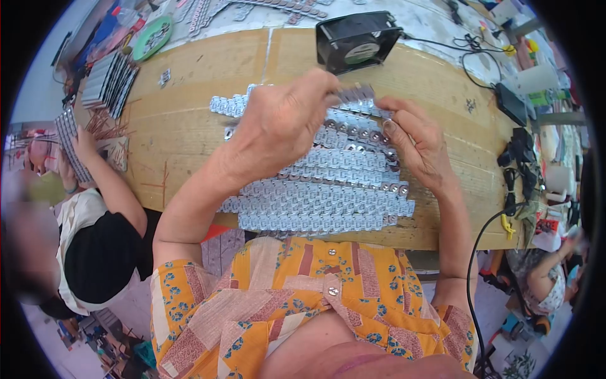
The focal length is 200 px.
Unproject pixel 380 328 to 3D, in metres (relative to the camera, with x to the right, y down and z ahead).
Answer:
(0.077, 0.125, 0.144)

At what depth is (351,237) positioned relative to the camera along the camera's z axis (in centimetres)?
33.2

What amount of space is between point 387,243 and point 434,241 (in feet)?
0.364

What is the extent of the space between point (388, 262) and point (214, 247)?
123.2cm

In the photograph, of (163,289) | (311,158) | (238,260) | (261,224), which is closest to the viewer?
(163,289)

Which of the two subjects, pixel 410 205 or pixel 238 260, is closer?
pixel 238 260

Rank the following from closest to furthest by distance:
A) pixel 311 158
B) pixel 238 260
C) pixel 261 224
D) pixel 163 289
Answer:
pixel 163 289 → pixel 238 260 → pixel 311 158 → pixel 261 224

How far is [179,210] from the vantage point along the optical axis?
22.5cm

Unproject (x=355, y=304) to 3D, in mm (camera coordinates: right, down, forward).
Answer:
(65, 126, 199)

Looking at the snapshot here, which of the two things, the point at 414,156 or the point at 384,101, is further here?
the point at 384,101

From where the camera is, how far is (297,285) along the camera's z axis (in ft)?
0.738

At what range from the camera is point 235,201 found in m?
0.329

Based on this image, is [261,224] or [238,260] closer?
[238,260]

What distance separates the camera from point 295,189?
0.988ft

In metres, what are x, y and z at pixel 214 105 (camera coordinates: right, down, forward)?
(-0.157, -0.167, 0.300)

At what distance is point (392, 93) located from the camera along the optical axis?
27.6 centimetres

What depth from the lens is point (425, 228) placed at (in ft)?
1.041

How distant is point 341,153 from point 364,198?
7.9cm

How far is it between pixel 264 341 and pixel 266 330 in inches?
0.48

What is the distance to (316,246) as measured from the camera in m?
0.317

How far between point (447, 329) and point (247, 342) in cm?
24.0

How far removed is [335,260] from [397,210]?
13.4 centimetres

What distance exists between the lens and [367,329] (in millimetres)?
147
